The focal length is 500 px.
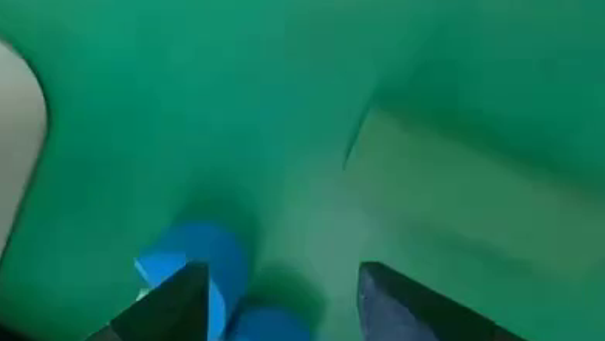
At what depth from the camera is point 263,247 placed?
177 mm

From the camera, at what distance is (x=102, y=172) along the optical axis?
0.178 meters

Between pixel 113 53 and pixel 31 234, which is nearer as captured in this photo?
pixel 113 53

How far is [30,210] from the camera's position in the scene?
0.190 m

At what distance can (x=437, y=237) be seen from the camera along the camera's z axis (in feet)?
0.542

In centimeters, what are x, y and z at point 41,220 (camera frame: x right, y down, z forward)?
(-10.6, 2.0, 19.0)

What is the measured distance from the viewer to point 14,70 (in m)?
0.163

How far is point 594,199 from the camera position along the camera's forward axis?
154mm

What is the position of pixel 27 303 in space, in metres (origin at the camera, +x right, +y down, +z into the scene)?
(-0.122, 0.059, 0.206)

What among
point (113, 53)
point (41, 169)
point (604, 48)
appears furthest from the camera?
point (41, 169)

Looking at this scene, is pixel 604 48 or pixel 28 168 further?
pixel 28 168

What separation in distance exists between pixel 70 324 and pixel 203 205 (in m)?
0.091

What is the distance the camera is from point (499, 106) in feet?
0.490

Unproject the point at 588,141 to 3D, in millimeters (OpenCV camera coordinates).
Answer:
(78, -8, 149)

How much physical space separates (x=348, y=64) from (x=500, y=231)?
6.9 cm

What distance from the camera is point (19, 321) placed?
21.1cm

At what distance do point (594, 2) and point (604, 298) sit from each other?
87 mm

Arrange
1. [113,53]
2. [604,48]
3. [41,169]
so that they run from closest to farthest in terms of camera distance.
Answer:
[604,48] < [113,53] < [41,169]

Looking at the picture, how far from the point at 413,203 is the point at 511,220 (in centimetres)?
2.9

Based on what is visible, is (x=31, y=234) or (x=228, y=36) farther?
(x=31, y=234)

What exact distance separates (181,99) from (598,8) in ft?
0.389

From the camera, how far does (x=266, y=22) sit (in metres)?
0.152

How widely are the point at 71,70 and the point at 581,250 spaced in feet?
0.568
